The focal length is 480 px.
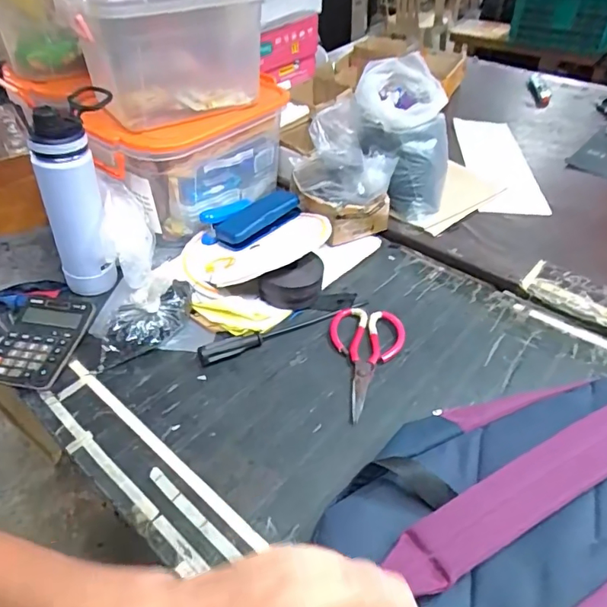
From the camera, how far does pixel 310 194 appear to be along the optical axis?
0.82m

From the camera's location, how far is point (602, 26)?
90.80 inches

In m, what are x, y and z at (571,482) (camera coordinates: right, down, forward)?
(0.230, 0.154, 0.420)

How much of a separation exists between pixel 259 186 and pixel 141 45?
31.1cm

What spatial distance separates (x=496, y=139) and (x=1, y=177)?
981 millimetres

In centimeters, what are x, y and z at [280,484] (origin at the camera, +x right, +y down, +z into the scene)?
(-2.5, 19.4, 51.0)

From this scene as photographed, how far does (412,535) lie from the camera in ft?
1.36

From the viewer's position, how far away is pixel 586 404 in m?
0.53

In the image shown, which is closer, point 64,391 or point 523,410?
point 523,410

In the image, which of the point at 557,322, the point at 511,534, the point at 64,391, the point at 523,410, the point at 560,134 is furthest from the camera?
the point at 560,134

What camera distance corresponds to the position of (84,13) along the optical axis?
61.1 centimetres

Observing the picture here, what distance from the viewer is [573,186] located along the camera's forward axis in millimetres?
968

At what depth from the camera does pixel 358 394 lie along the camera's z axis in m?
0.60

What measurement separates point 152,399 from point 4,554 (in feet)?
0.95

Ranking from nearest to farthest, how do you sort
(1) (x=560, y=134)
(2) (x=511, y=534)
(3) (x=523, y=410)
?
(2) (x=511, y=534), (3) (x=523, y=410), (1) (x=560, y=134)

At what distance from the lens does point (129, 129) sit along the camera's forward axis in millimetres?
734

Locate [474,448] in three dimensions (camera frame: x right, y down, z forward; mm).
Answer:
(177, 151, 503)

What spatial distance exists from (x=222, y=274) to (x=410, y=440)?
35.8cm

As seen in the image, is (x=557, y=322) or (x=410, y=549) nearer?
(x=410, y=549)

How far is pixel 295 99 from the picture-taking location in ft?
3.81

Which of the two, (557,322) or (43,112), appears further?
(557,322)

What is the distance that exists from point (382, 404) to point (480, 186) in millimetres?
544

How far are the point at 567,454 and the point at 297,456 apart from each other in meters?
0.27
